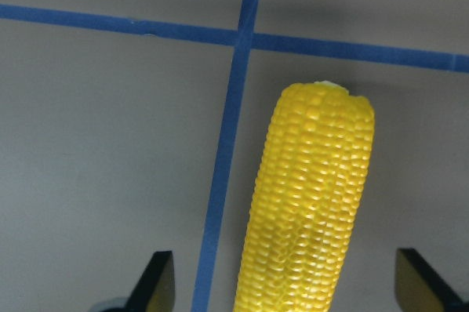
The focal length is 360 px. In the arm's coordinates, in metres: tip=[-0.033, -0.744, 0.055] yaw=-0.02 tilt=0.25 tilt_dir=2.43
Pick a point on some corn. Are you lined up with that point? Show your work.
Corn: pixel (312, 172)
Going straight down, the gripper lands at: (281, 256)
Error right in the picture: about 0.014 m
Error up in the picture: about 0.038 m
Picture right, in the arm's axes = (cos(yaw), sin(yaw)) = (cos(-0.02), sin(-0.02)) = (1.000, -0.020)
Picture up, in the arm's axes = (-sin(yaw), cos(yaw)) = (0.020, 1.000)
Move = error right * picture right + error up * picture up = 0.014 * (1.000, -0.020) + 0.038 * (0.020, 1.000) = (0.015, 0.038) m
Target = tip + move = (-0.033, -0.744) + (0.015, 0.038) = (-0.018, -0.706) m
Length of the move = sqrt(0.015^2 + 0.038^2) = 0.041 m
Lined up (within 0.02 m)? 0.041 >= 0.02, so no
